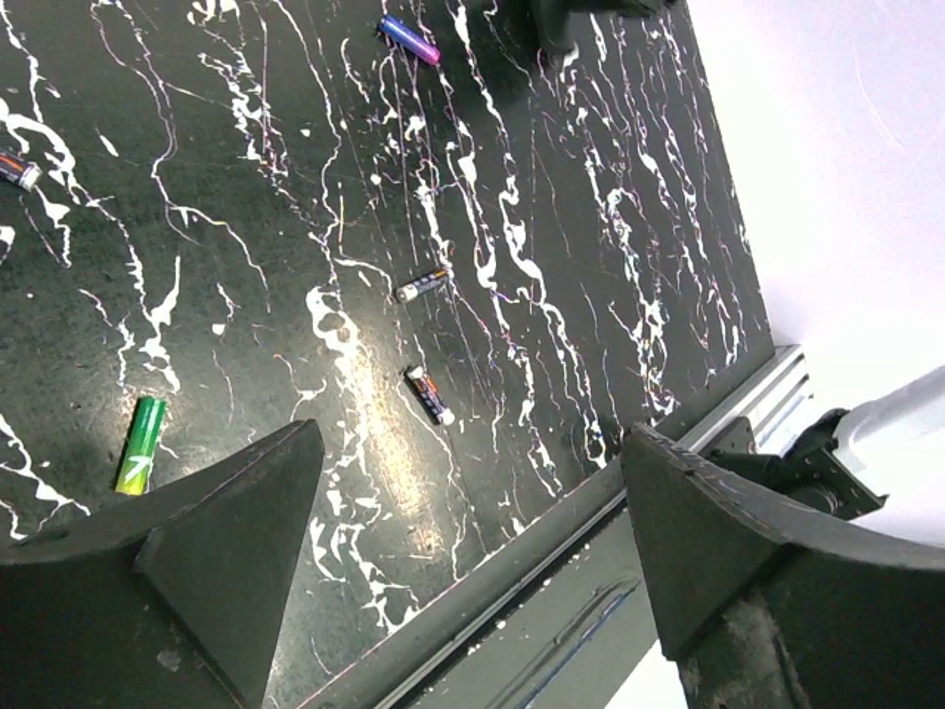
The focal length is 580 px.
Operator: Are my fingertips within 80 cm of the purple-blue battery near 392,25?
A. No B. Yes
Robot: B
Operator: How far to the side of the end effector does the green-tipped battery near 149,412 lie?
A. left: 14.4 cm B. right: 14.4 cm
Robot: A
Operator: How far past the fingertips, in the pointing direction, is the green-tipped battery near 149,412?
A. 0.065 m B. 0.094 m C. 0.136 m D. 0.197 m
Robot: A
